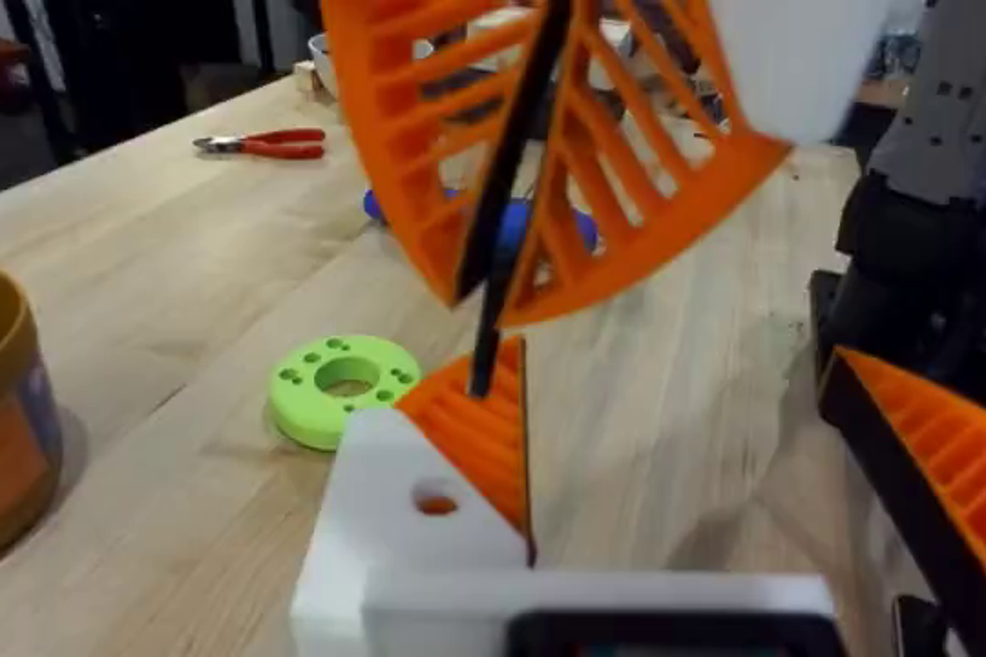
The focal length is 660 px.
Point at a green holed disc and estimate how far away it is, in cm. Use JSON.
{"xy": [349, 373], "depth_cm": 41.5}
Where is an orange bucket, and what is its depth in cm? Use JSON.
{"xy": [0, 418], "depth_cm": 28.0}
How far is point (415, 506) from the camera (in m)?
0.110
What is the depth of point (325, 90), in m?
0.892
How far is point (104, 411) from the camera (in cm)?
38.6
